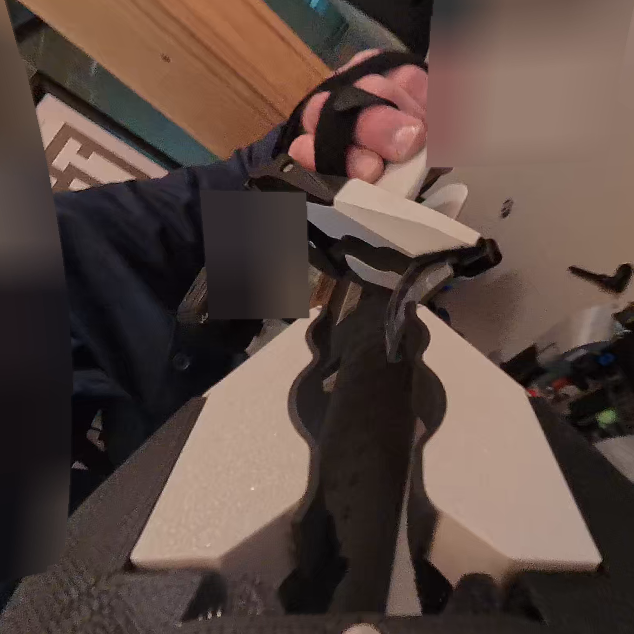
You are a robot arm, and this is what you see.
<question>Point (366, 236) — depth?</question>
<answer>The camera is 19.2 cm from point (366, 236).</answer>
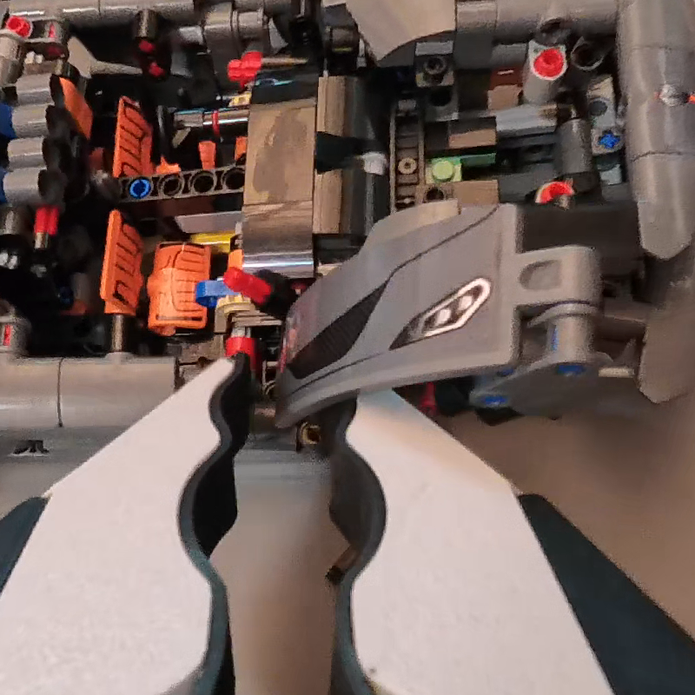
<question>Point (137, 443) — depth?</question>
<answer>The camera is 10.2 cm from point (137, 443).</answer>
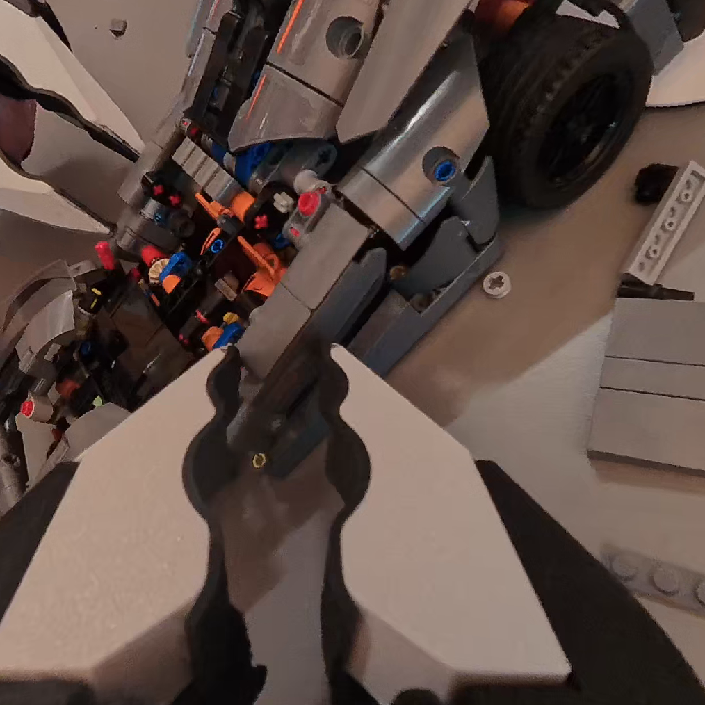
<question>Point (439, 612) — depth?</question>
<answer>The camera is 6.9 cm from point (439, 612).</answer>
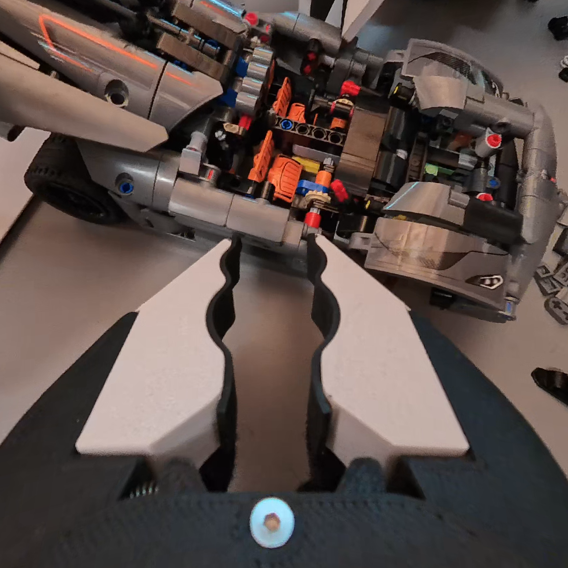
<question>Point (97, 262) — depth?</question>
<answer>The camera is 18.3 cm from point (97, 262).</answer>
